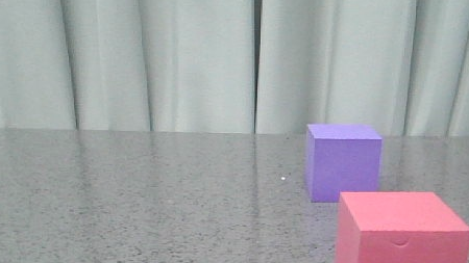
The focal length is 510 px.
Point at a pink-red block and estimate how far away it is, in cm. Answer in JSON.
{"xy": [401, 241], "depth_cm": 26.6}
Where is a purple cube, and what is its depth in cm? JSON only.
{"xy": [344, 153], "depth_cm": 45.5}
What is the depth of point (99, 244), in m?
0.374
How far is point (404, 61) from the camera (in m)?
0.701
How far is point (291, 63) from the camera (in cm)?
69.6
